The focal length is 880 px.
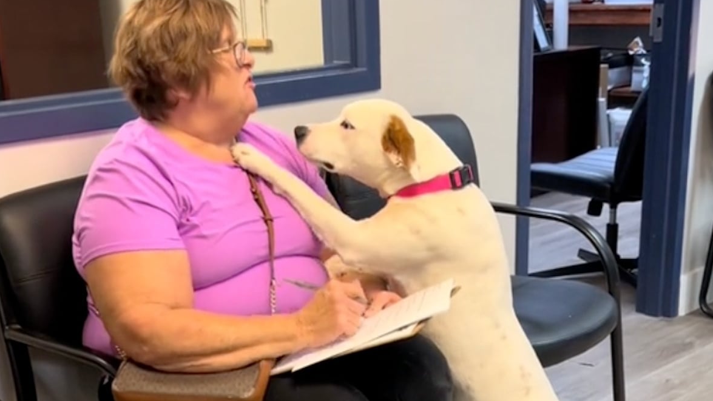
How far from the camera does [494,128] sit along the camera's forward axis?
255 cm

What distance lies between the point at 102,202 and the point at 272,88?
74 cm

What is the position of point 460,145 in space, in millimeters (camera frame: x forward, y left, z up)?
(2198, -261, 136)

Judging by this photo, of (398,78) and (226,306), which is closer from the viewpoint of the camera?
(226,306)

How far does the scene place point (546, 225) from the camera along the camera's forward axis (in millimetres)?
4366

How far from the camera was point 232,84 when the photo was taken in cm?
153

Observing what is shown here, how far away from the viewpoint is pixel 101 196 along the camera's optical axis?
4.52 ft

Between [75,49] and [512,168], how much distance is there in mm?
1792

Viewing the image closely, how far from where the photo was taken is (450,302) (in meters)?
1.57

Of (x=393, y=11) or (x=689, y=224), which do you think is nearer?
(x=393, y=11)

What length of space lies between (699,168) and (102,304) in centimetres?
241

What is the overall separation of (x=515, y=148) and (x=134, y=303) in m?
1.55

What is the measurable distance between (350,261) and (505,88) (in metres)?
1.14

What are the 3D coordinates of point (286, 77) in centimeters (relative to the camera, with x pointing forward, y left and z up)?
(207, 16, 29)

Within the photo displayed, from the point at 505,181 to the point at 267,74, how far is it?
0.88 metres

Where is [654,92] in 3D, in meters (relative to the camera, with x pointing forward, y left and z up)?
(3.01, -1.02, 0.37)

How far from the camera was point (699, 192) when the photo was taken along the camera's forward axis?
3.14m

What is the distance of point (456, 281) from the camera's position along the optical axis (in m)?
1.60

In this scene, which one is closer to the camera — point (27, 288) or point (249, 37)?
point (27, 288)

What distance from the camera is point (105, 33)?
134 inches

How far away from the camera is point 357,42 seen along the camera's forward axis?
2189mm

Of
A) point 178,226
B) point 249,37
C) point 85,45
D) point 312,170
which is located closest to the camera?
point 178,226

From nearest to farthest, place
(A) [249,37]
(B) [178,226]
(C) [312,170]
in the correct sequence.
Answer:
(B) [178,226] → (C) [312,170] → (A) [249,37]
